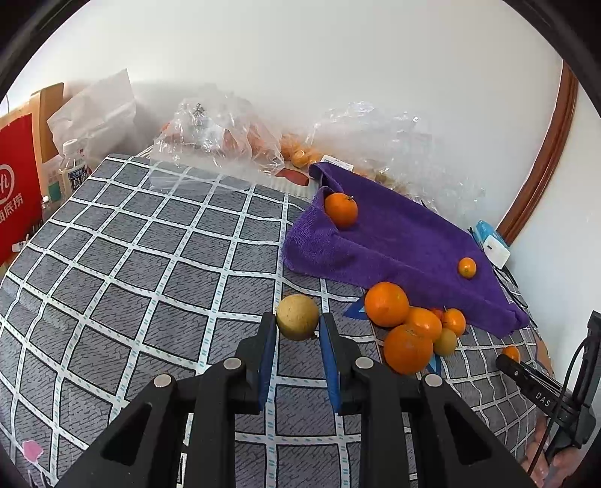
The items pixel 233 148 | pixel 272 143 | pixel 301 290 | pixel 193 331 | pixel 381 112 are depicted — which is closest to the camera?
pixel 193 331

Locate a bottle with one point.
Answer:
(73, 169)

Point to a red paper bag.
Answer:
(17, 188)

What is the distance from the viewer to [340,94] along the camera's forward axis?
37.1 cm

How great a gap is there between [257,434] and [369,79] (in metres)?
0.548

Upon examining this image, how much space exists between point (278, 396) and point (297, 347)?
3.7 centimetres

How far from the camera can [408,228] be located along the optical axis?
0.341 meters

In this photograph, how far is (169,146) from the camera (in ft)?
0.764

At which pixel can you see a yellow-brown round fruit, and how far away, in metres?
(298, 316), 0.110 metres

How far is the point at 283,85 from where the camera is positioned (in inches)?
14.24

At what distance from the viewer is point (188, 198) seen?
21.8 cm

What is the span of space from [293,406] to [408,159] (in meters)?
0.481

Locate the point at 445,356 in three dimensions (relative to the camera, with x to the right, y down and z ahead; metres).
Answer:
(0.140, 0.090, 0.171)

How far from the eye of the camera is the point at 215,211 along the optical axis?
0.713 feet

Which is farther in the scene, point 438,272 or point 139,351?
point 438,272

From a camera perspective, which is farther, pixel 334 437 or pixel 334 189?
pixel 334 189

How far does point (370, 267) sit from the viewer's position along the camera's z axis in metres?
0.193

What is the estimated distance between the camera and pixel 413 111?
0.376 meters

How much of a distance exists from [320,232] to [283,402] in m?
0.127

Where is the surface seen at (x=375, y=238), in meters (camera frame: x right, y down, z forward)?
(0.098, -0.028, 0.278)
